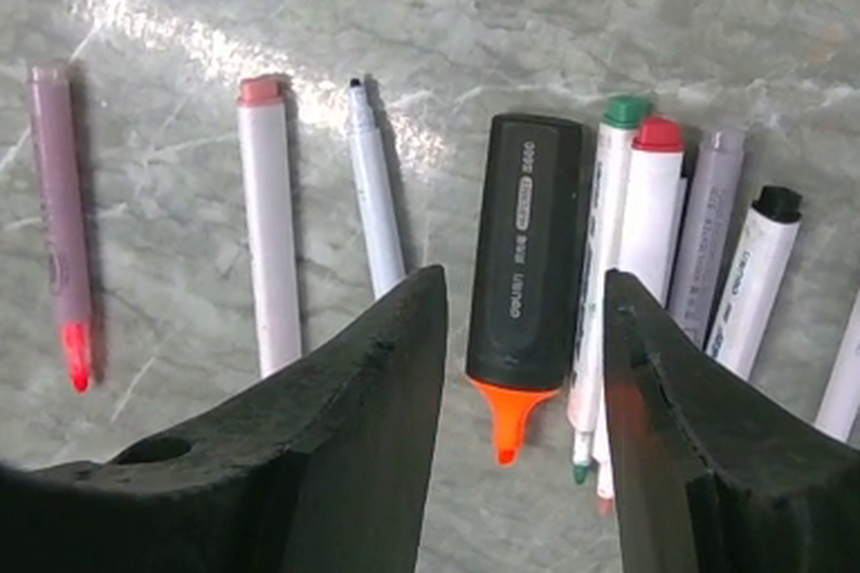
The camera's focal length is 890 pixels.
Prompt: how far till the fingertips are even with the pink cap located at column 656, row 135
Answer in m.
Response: 0.065 meters

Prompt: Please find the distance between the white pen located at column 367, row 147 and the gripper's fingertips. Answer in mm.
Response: 108 millimeters

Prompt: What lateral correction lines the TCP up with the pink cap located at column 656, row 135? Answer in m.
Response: right: 0.030 meters

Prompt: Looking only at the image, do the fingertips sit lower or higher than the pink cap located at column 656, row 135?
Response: lower

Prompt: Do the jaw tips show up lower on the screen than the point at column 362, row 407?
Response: no

